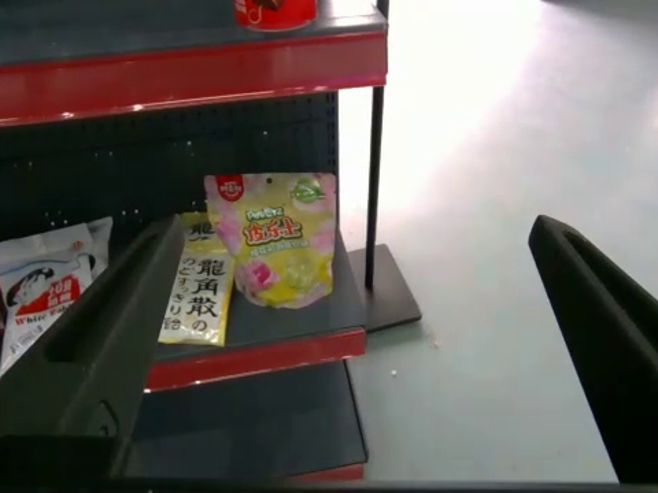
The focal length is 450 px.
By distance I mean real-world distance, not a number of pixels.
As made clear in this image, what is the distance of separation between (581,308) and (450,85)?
7.068 feet

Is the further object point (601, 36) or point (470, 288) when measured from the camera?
point (601, 36)

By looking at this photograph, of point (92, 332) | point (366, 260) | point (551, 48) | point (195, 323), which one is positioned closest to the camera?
point (92, 332)

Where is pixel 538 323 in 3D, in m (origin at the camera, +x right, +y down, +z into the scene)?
(0.585, 0.217, 1.267)

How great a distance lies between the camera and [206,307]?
65.5cm

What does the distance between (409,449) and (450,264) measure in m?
0.580

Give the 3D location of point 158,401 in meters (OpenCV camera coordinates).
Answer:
(-0.370, 0.341, 0.976)

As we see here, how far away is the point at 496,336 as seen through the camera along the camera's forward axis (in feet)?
4.048

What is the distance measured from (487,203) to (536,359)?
0.595 m

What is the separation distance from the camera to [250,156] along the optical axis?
0.767 meters

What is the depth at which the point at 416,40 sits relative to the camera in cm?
230.2

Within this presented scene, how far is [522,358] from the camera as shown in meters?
1.197

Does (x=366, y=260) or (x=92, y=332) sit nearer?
(x=92, y=332)

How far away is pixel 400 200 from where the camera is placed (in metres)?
1.573

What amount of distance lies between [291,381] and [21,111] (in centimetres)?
80.8

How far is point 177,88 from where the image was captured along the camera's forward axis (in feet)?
1.096

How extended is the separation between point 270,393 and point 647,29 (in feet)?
9.262

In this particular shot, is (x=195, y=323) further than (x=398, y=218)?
No

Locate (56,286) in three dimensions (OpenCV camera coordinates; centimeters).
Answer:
(-39.9, 6.0, 65.6)

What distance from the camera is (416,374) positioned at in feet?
3.768

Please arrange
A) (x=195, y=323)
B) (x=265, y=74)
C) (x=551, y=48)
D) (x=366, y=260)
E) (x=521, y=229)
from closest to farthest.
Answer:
(x=265, y=74) < (x=195, y=323) < (x=366, y=260) < (x=521, y=229) < (x=551, y=48)

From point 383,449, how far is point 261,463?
288 mm

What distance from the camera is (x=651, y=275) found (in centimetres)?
142.1
